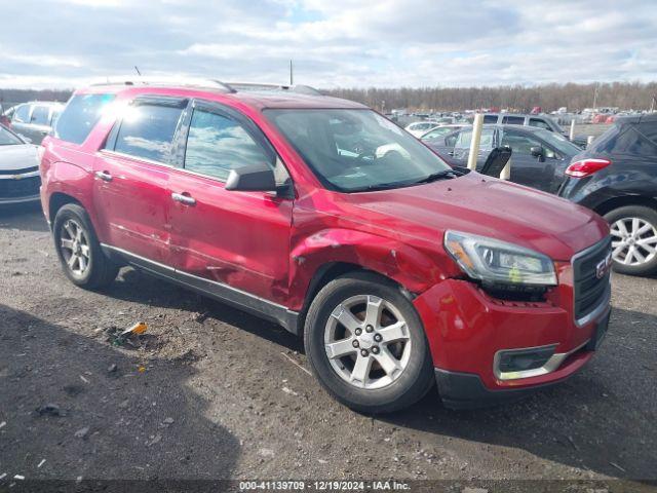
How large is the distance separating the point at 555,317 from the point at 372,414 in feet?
3.91

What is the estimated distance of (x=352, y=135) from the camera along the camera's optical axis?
4.09 metres

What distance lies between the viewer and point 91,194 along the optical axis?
4.74 m

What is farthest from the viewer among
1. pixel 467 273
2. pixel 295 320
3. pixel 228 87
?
pixel 228 87

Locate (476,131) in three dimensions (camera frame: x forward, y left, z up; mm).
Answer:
(7340, -2033, 1569)

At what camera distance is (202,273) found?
398 centimetres

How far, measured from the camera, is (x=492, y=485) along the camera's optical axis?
262 centimetres

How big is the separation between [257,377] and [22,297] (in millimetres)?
2779

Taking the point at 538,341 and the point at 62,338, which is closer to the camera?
the point at 538,341

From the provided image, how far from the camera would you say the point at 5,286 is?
17.4ft

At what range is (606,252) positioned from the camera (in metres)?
3.27

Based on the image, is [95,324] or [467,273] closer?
[467,273]

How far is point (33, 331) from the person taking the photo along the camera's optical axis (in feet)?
14.0

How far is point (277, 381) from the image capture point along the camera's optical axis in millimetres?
3564

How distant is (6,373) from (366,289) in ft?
8.27

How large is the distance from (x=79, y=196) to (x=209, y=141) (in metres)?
1.69

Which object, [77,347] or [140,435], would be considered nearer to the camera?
[140,435]

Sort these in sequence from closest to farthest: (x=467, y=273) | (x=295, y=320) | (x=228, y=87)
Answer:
1. (x=467, y=273)
2. (x=295, y=320)
3. (x=228, y=87)

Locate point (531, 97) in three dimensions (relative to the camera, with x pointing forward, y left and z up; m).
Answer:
(79.38, -30.05, 22.14)

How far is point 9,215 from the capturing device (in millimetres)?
8891

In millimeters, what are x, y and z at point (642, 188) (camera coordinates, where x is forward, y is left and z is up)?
(5598, -3278, 606)

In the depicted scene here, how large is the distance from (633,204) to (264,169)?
439 cm

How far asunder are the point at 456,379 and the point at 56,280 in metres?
4.38
